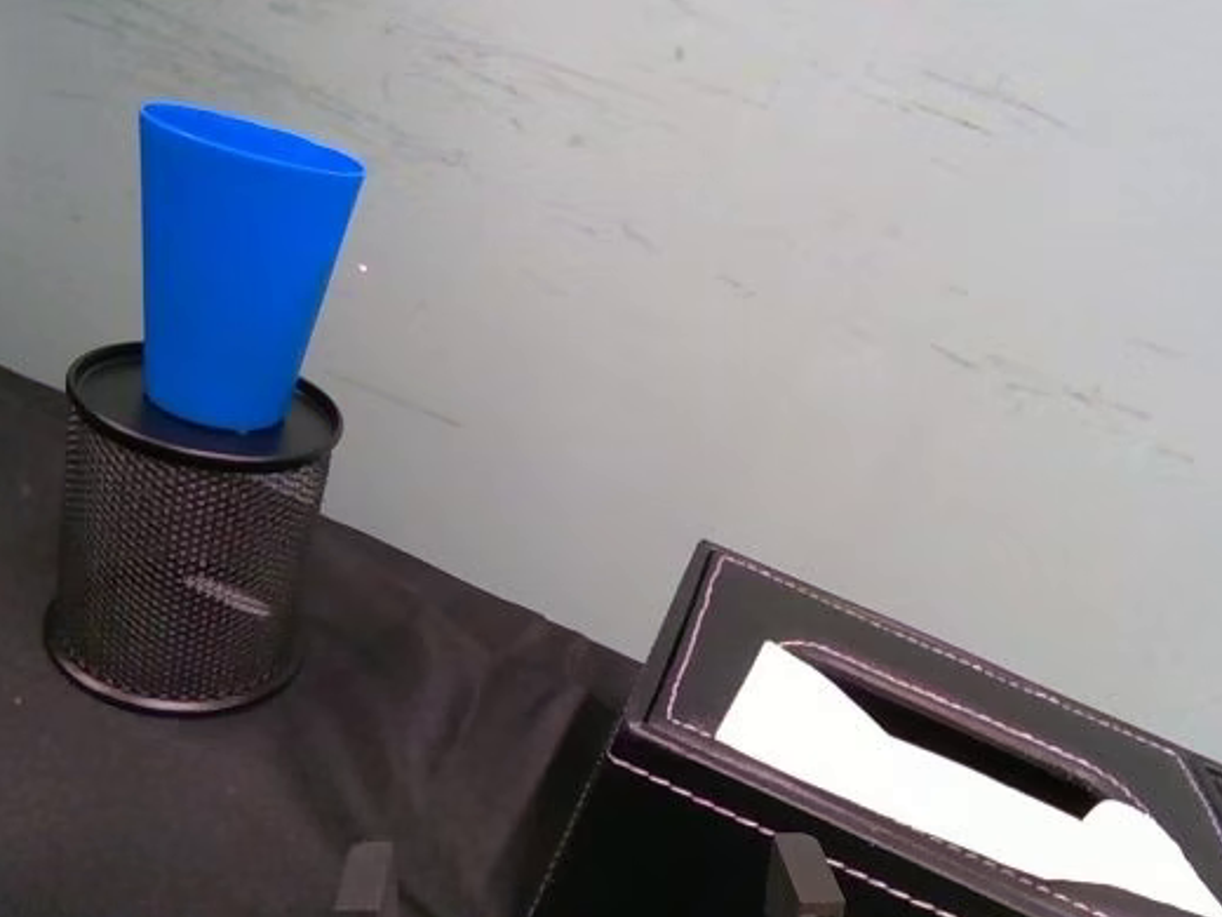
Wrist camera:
Operator: Measure the width of the blue cup from the image. Measure in cm.
Robot: 5.0 cm
Operator: How far from the camera would you say the blue cup is? Measure in cm.
Robot: 24.2 cm
Operator: How long is the blue cup from one end to the other? Measure in cm.
Robot: 9.5 cm
